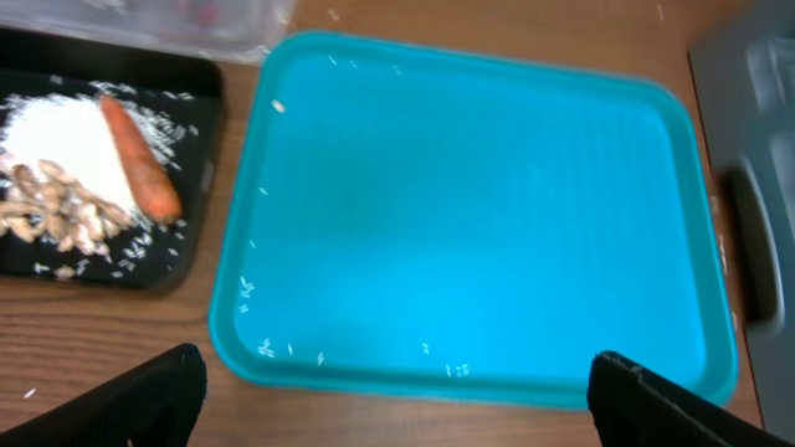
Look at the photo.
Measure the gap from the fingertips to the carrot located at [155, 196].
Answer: approx 0.273 meters
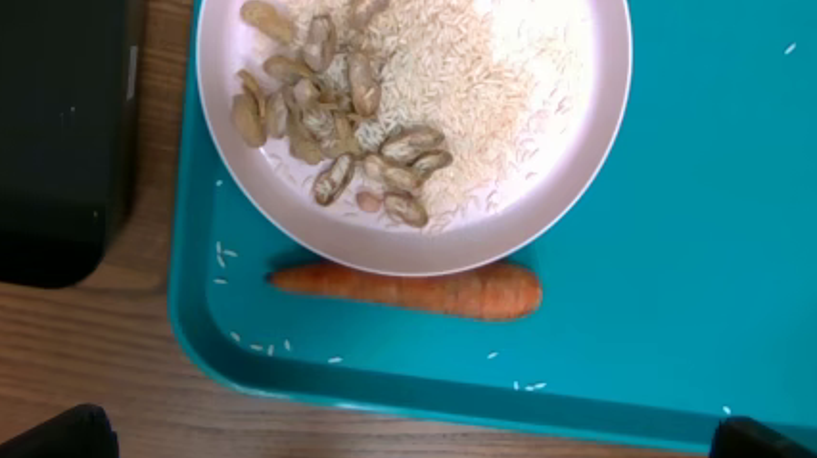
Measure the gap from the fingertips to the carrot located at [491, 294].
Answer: approx 0.197 meters
